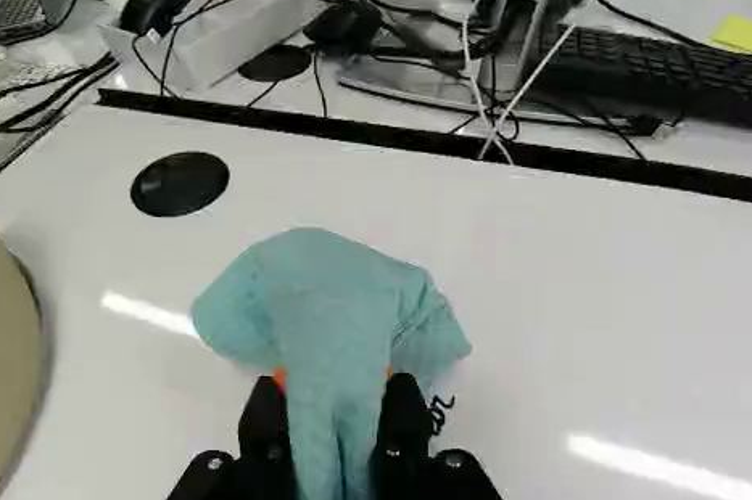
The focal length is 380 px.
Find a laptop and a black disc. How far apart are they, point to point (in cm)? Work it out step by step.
Laptop: pixel (20, 5), depth ≈ 69.3 cm
Black disc: pixel (181, 182), depth ≈ 33.9 cm
Offset in the image plane ≈ 62.5 cm
Depth offset = 69.3 - 33.9 = 35.4 cm
Distance = √(offset in the image plane² + depth offset²) = √(62.5² + 35.4²) = 71.8 cm
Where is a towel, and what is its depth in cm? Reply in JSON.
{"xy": [309, 303], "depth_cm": 15.2}
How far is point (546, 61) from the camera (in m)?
0.352
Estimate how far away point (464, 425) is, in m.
0.213
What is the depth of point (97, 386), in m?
0.235
